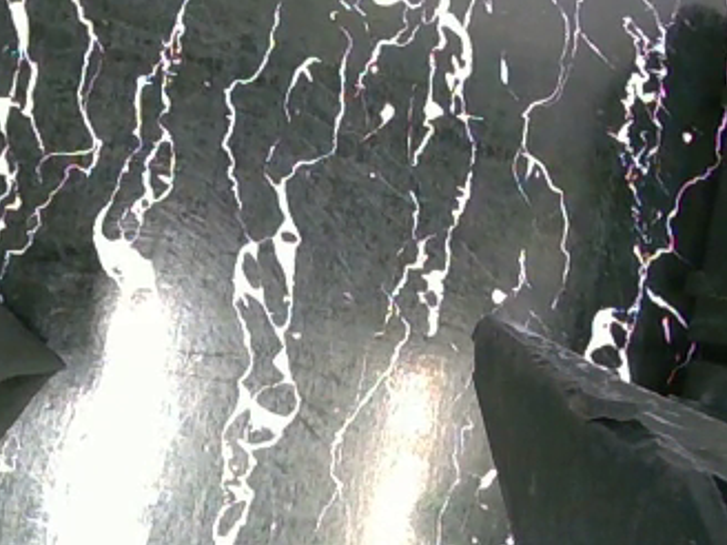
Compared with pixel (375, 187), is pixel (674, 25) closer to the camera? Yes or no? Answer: No
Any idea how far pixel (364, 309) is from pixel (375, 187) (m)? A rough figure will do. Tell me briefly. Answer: approx 0.05 meters
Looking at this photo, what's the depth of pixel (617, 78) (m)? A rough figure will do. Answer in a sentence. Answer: It's roughly 0.40 meters from the lens.
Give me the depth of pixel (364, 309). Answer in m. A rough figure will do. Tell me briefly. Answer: 0.35 meters, roughly.
